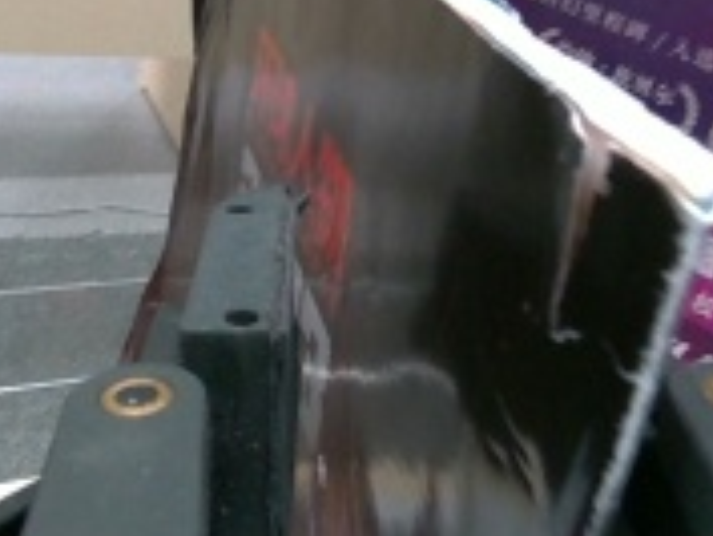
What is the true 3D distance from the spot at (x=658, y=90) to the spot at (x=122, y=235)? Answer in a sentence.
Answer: The vector from the spot at (x=658, y=90) to the spot at (x=122, y=235) has a length of 1538 millimetres.
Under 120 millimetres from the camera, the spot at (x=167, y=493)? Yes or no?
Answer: yes
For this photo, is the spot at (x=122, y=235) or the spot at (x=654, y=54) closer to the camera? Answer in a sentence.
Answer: Out of the spot at (x=122, y=235) and the spot at (x=654, y=54), closest to the camera is the spot at (x=654, y=54).
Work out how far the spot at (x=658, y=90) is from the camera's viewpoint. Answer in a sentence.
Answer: The depth at the spot at (x=658, y=90) is 181 millimetres.
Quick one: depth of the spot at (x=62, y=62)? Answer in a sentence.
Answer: The spot at (x=62, y=62) sits 2175 millimetres from the camera.
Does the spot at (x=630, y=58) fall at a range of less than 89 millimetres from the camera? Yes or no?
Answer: no
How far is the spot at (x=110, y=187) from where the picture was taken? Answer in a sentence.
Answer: The distance from the camera to the spot at (x=110, y=187) is 1758 millimetres.
